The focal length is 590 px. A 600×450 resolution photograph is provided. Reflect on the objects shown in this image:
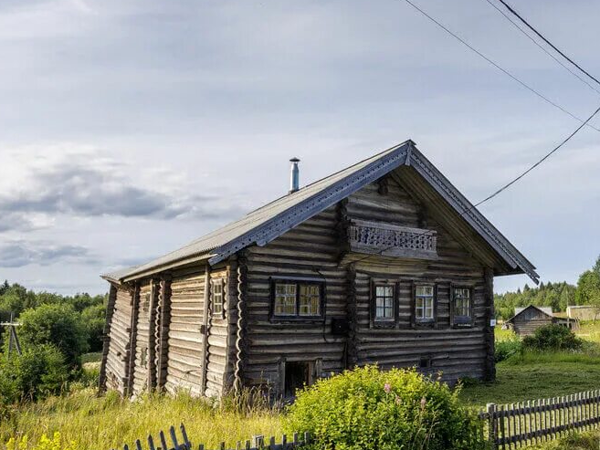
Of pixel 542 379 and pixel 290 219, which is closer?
pixel 290 219

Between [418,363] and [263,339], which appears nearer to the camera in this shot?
[263,339]

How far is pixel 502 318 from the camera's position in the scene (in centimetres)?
7443

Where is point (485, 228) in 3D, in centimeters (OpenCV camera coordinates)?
(567, 13, 1737)

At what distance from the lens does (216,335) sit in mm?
15021

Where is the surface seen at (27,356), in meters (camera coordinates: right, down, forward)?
(-9.05, 4.48, 21.71)

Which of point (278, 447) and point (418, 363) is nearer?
point (278, 447)

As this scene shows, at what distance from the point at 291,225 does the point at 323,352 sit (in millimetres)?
3720

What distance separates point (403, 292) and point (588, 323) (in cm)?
3424

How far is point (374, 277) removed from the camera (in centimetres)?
1646

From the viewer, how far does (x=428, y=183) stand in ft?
54.3

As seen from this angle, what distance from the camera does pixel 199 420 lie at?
38.2 feet

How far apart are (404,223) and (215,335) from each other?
6.16 m

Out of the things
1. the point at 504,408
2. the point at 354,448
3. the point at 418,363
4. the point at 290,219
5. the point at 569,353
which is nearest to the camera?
the point at 354,448

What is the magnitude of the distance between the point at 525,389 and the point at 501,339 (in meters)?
21.4

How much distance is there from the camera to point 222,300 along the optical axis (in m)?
15.1

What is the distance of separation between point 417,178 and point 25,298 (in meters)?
68.1

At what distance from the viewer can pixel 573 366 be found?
23756mm

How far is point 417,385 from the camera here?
334 inches

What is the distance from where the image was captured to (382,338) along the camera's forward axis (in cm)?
1645

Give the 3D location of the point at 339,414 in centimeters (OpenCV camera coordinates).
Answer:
(55, 257, 797)

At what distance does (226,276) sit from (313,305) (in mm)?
2386

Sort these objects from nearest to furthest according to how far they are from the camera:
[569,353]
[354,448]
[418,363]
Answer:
1. [354,448]
2. [418,363]
3. [569,353]
